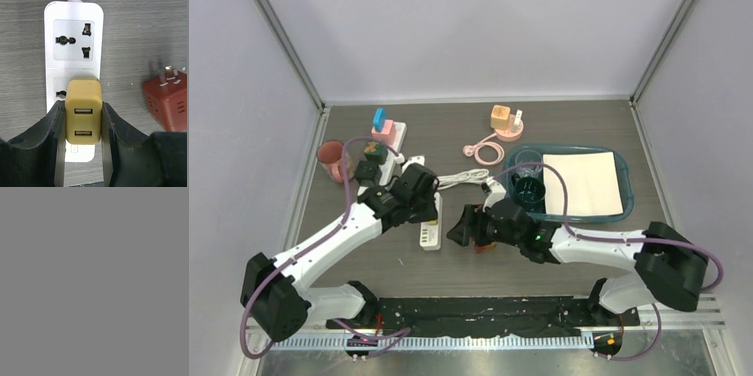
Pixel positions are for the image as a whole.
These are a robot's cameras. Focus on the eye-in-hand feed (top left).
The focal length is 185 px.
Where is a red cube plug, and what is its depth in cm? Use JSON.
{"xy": [174, 102], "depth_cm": 21.2}
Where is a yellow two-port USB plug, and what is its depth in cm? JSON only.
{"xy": [83, 112], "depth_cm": 12.6}
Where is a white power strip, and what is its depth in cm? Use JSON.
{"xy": [74, 39], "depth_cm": 15.5}
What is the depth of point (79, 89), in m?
0.13
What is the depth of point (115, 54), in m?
0.24
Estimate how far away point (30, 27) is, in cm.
21.4
